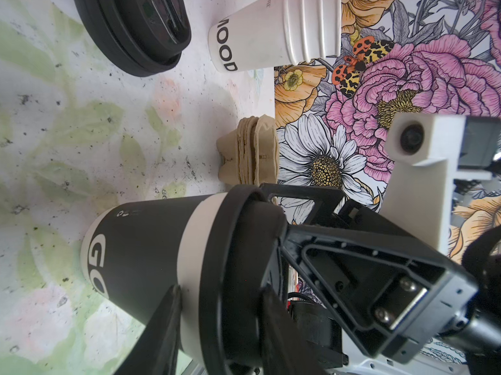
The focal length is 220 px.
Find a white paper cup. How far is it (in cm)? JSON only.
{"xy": [285, 30], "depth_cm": 24.7}
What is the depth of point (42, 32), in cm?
13.0
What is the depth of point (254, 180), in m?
0.270
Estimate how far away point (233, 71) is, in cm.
31.6
